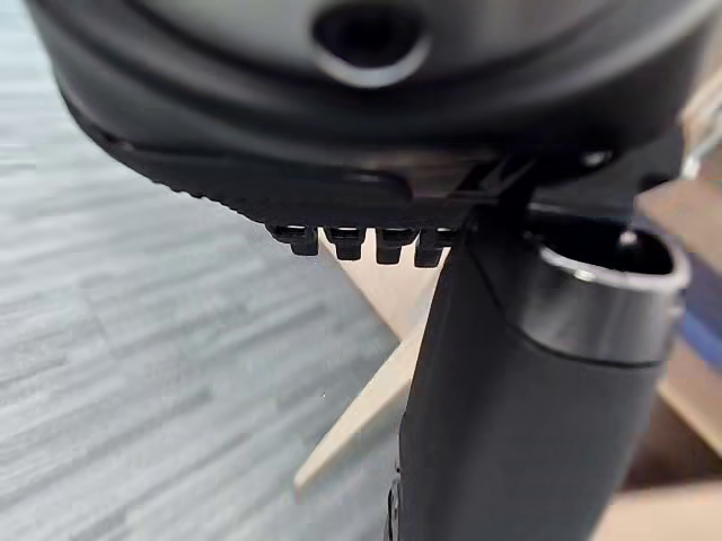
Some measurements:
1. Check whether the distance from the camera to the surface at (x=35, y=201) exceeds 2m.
no
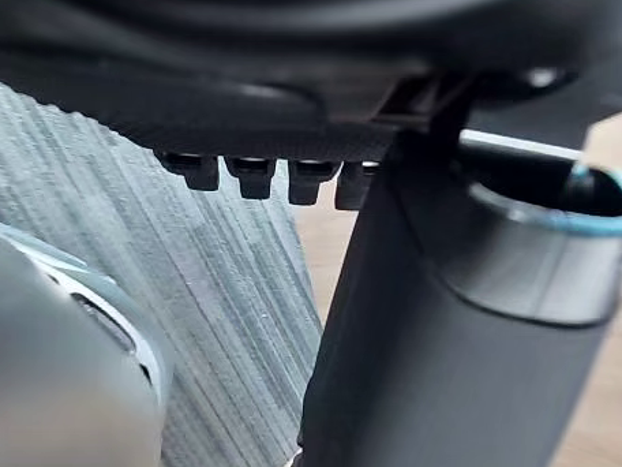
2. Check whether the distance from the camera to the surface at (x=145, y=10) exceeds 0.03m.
yes
